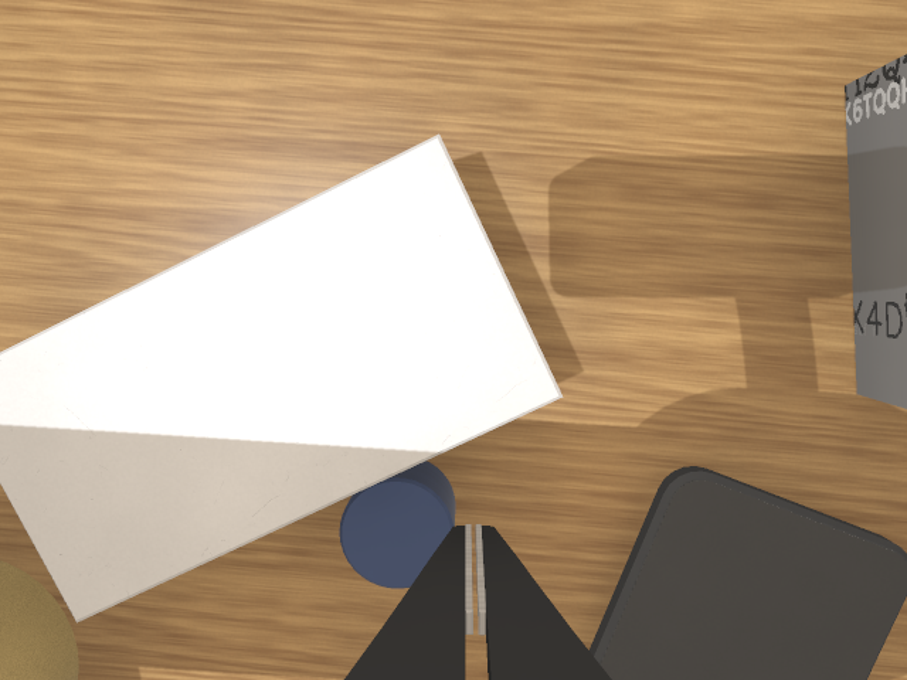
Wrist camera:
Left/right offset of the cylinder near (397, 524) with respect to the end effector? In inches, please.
0.8 in to the left
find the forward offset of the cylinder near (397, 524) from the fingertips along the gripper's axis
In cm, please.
1.2 cm
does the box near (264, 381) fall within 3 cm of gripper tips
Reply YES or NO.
NO
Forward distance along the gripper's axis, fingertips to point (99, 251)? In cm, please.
3.7 cm
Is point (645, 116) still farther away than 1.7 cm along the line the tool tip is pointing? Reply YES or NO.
YES
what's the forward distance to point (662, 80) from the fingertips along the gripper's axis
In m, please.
0.038 m
